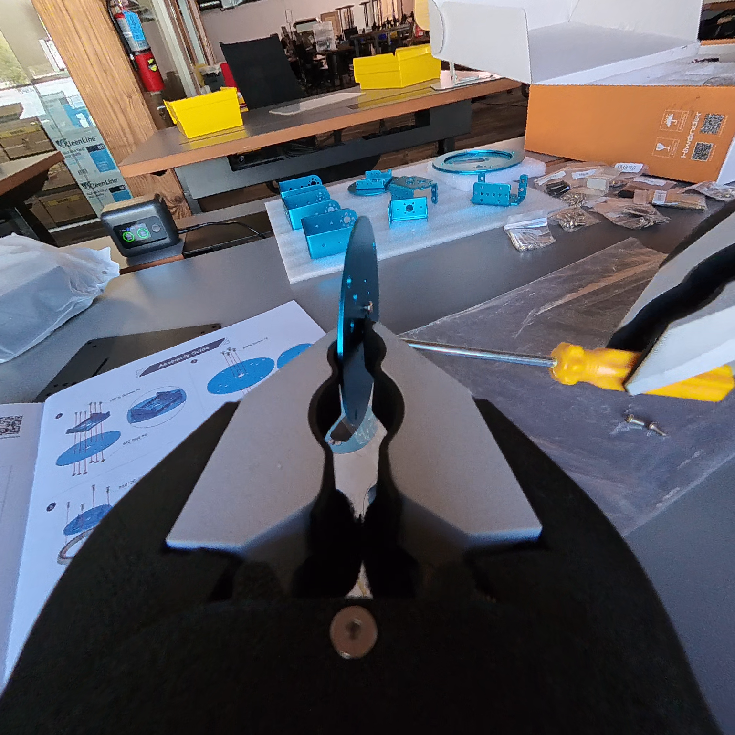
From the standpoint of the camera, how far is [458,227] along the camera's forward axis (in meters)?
0.413

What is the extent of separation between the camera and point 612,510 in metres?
0.173

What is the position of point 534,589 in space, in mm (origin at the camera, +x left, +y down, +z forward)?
(-25, 33, 59)

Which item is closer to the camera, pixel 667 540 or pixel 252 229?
pixel 667 540

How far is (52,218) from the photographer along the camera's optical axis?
11.352 ft

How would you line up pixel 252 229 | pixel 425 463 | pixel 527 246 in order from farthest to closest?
pixel 252 229 > pixel 527 246 > pixel 425 463

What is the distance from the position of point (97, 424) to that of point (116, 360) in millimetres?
83

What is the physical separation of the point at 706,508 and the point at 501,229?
0.313m

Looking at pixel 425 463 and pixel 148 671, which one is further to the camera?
pixel 425 463

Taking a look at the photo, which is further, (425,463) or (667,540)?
(667,540)

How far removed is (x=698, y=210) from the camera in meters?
0.368

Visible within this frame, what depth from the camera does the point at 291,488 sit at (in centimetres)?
7.3

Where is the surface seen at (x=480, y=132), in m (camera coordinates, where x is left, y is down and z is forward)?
(-1.017, -2.125, 3.447)

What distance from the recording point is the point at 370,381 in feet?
0.513

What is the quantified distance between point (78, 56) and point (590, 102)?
2.434 metres

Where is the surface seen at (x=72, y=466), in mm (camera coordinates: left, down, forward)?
(181, 60, 234)

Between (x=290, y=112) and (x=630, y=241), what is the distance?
4.455 ft

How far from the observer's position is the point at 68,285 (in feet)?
1.255

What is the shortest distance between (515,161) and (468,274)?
0.831ft

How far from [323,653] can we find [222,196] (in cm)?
355.5

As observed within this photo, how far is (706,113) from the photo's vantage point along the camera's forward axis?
0.379 m

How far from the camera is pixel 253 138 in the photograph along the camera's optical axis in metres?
1.074

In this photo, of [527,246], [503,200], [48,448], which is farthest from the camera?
[503,200]
